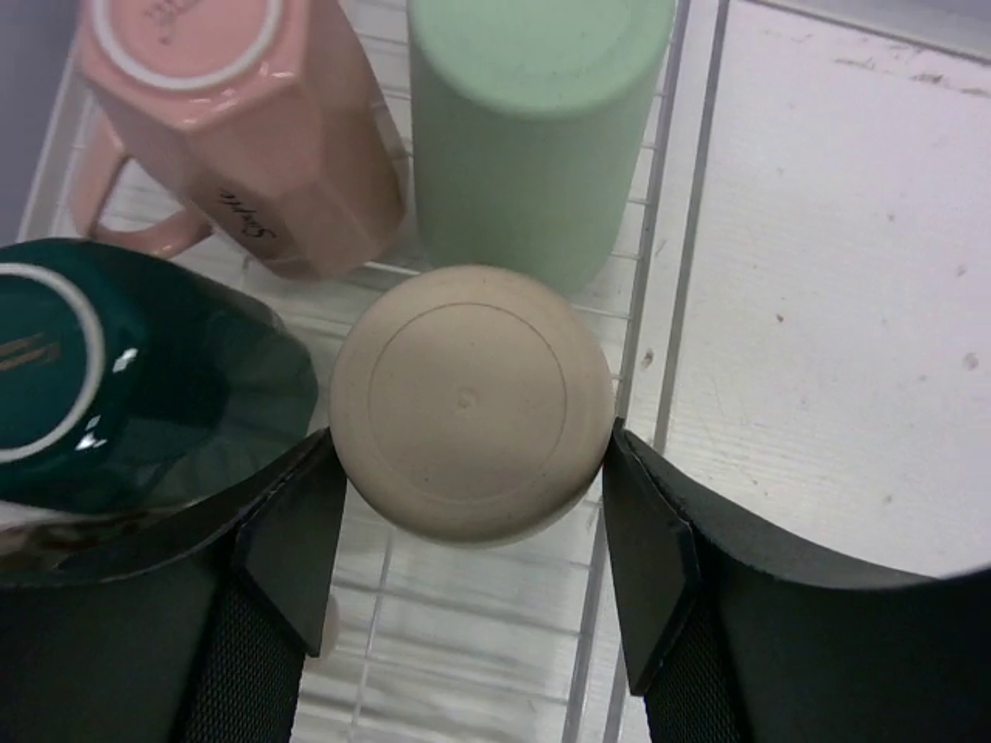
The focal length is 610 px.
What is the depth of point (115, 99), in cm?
14.8
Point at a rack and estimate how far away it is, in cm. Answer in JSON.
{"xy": [465, 635], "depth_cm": 28.0}
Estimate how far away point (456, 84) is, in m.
0.13
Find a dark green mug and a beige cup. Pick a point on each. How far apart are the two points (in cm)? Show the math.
Dark green mug: pixel (140, 387), depth ≈ 14.3 cm
Beige cup: pixel (473, 403), depth ≈ 12.8 cm
Gap across the image ≈ 8.0 cm
Depth gap = 14.3 - 12.8 = 1.5 cm
Total distance = sqrt(gap across the image^2 + depth gap^2) = sqrt(8.0^2 + 1.5^2) = 8.1 cm
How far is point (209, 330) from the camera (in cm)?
16.8
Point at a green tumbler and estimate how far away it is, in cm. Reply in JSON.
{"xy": [527, 124], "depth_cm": 13.1}
